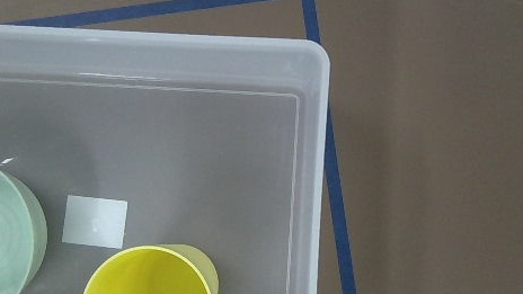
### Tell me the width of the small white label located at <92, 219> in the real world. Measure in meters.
0.045 m

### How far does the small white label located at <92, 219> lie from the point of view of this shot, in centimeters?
39.1 cm

